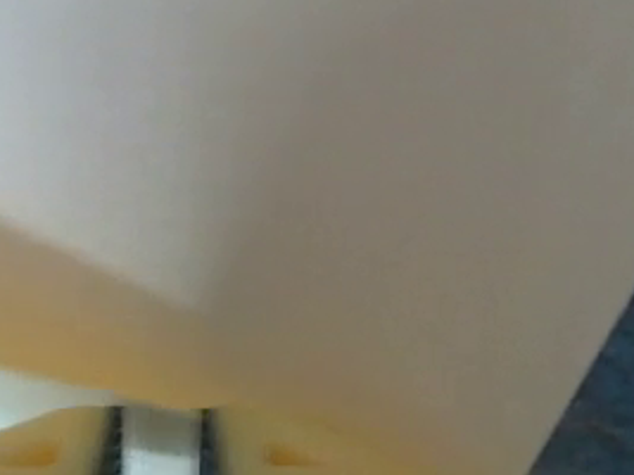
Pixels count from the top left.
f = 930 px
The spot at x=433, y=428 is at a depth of 9.5 centimeters.
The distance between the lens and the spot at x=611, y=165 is 7.8 centimeters.
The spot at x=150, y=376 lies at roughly 10.5 centimeters from the camera.
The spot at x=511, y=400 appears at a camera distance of 9.1 centimeters.
